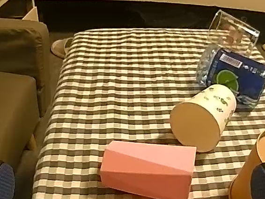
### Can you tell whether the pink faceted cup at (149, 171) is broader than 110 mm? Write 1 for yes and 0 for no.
0

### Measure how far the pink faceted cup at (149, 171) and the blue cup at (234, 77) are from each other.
217 mm

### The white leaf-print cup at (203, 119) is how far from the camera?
335 mm

